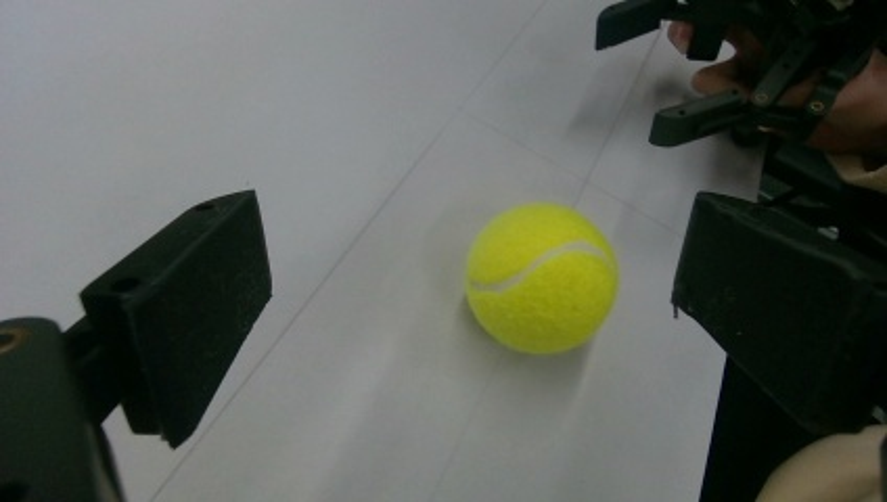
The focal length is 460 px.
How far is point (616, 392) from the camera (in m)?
0.224
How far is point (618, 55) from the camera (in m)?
0.359
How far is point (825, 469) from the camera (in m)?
0.282
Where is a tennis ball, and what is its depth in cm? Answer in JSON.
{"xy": [542, 268], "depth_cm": 17.5}
